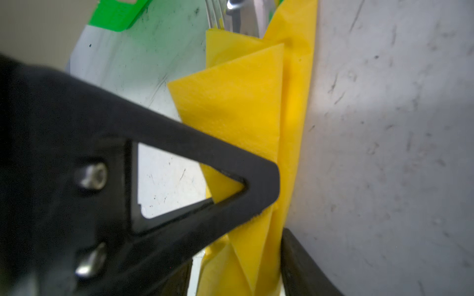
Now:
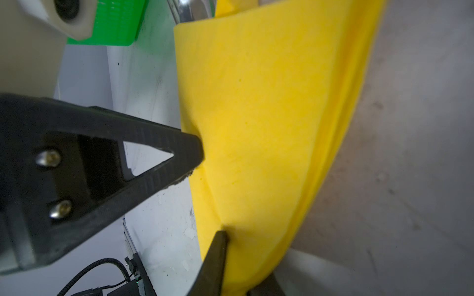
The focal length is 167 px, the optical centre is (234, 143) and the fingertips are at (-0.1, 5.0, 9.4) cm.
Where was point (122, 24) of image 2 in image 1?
[121, 8]
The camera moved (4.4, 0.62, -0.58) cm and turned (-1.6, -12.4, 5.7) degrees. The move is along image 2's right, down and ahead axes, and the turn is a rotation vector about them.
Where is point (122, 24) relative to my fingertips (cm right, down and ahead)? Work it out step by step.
Same point in image 1: (121, 8)
Lens distortion: small
Without the rotation = (121, 8) rotated by (1.6, 12.4, -5.7) degrees = (155, 26)
Disparity in x = 155 - 122 = 33 px
Pixels from centre = 155 - 234 = -79 px
Depth = (focal length · move right - pixels from centre · move ahead) / disparity = (167 · 4.4 - (-79) · (-0.58)) / 33 = (734.8 - 45.82) / 33 = 688.98 / 33 = 20.9 cm
Right of the camera ≈ -14.0 cm
Down from the camera ≈ -14.0 cm
From the fingertips = (right, down, depth) - fingertips = (-14.0, -14.0, 20.9) - (-0.1, 5.0, 9.4) = (-13.9, -19.0, 11.5) cm
Between the fingers? no
